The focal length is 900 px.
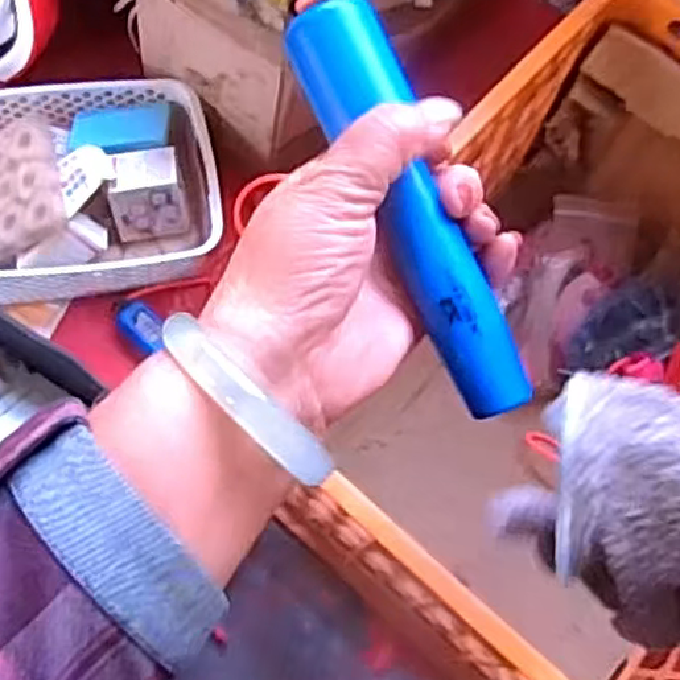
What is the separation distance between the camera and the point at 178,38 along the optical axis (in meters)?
0.808

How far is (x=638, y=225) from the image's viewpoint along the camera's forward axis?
882 millimetres

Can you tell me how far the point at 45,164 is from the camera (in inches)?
32.06

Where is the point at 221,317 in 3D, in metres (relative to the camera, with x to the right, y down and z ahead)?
(-0.039, -0.008, 0.292)

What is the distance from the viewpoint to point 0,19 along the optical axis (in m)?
0.927

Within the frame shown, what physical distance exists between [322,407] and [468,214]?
8.7 cm

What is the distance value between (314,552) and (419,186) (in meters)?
0.550

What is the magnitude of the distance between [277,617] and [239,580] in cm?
4.6

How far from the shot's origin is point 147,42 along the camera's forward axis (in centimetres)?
84.3

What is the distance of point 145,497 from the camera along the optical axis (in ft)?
0.904

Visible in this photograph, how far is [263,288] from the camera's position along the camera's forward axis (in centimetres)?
29.0

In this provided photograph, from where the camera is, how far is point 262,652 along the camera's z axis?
79.8cm

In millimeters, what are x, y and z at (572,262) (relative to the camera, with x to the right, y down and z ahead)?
(206, -72, 817)

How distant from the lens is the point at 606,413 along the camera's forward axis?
343mm

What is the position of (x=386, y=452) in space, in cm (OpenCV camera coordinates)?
(4.0, 10.1, 84.4)

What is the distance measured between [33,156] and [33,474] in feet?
1.988

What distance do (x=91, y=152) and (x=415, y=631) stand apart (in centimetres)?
52.0
